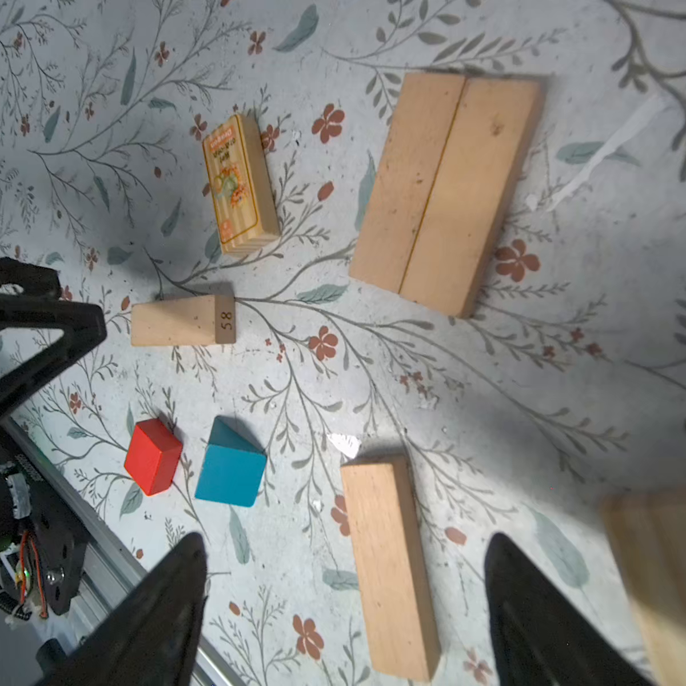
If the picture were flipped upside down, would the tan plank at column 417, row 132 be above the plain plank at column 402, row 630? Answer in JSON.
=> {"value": "no"}
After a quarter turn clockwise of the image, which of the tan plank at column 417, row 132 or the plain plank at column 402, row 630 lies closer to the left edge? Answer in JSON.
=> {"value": "the plain plank"}
